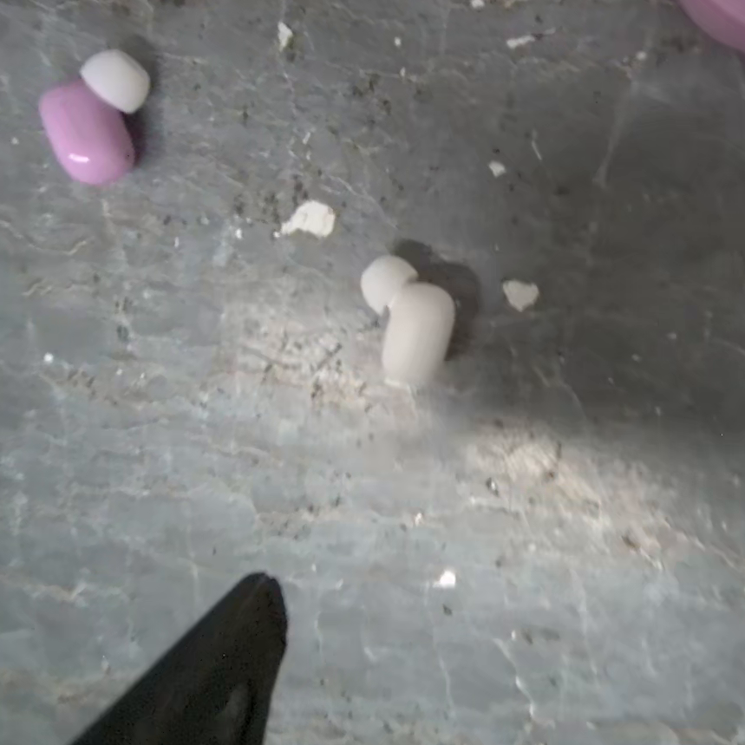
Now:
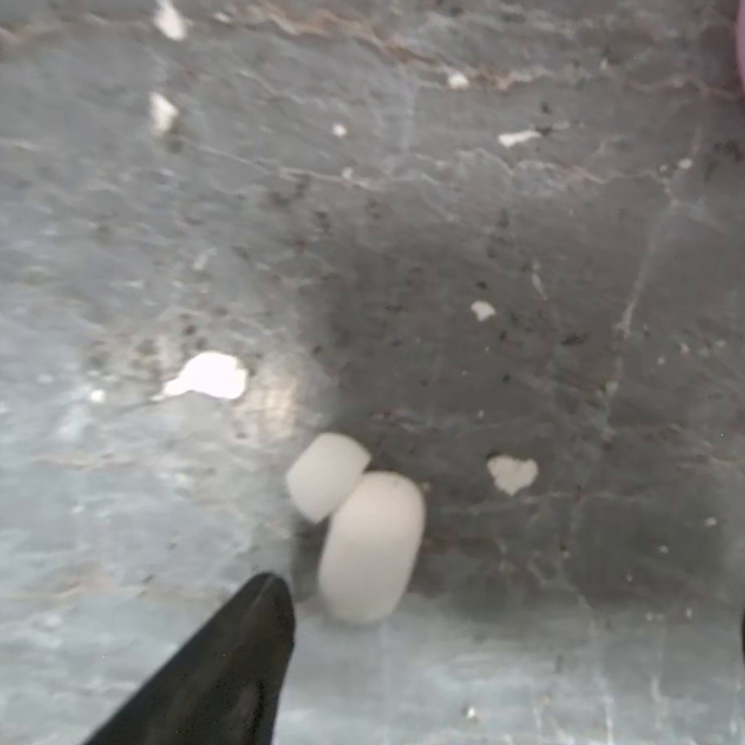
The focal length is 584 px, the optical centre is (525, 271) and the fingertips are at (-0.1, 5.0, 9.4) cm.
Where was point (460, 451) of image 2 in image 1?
[482, 276]
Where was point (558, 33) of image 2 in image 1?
out of view
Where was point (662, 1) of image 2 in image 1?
out of view
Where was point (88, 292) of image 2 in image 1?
[235, 160]
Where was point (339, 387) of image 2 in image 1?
[397, 227]
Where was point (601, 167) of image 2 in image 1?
[579, 60]
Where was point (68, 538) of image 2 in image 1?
[216, 336]
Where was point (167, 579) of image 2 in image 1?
[280, 368]
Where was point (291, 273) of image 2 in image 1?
[365, 144]
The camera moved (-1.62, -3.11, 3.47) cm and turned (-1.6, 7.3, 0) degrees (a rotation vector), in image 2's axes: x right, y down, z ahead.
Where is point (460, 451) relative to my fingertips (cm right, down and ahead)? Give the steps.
Same point in image 1: (482, 276)
Lens distortion: small
Without the rotation = (482, 276) rotated by (1.6, -7.3, 0) degrees = (406, 260)
Disparity in y = 260 − 451 = -191 px
Pixels from centre = 260 − 271 = -11 px
Depth = (focal length × move down − pixels from centre × move ahead) / disparity = (584 × (-3.11) − (-11) × 3.47) / (-191) = (-1816.24 − (-38.17)) / (-191) = -1778.07 / (-191) = 9.3 cm
Right of the camera ≈ -1.0 cm
Down from the camera ≈ 2.7 cm
From the fingertips = (right, down, depth) − fingertips = (-1.0, 2.7, 9.3) − (-0.1, 5.0, 9.4) = (-0.9, -2.3, -0.1) cm
If I closed now, would that point be between the fingertips? no
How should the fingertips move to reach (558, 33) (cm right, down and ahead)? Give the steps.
Same point in image 1: out of view, so can't triangulate
Estimated depth ≈ 8.7 cm
Right of the camera ≈ 0.5 cm
Down from the camera ≈ -3.3 cm
From the fingertips = (right, down, depth) − fingertips = (0.5, -3.3, 8.7) − (-0.1, 5.0, 9.4) = (0.6, -8.3, -0.7) cm
If I closed now, would that point be between the fingertips? no
